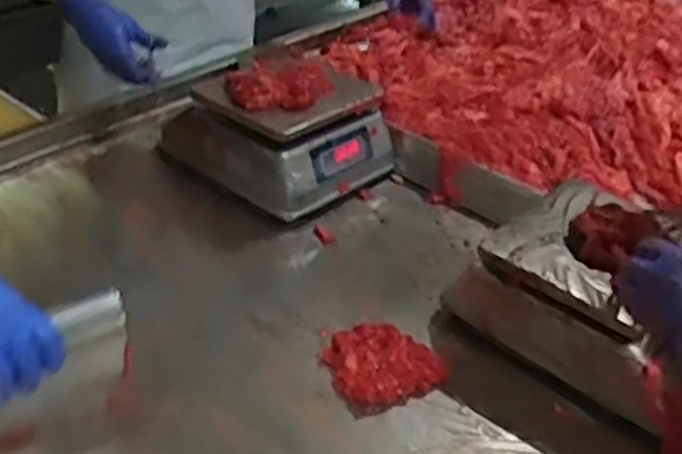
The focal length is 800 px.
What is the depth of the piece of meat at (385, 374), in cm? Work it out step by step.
Edges: (338, 395), (439, 357)
True size ≈ 11.4 cm
Apparent size = √((439 - 338)² + (395 - 357)²) = 108 px
Distance = focal length × true size / apparent size = 800 × 11.4 / 108 = 84.4 cm
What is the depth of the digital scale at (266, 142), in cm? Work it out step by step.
Edges: (159, 146), (384, 121)
True size ≈ 32.9 cm
Apparent size = √((384 - 159)² + (146 - 121)²) = 226 px
Distance = focal length × true size / apparent size = 800 × 32.9 / 226 = 116.5 cm
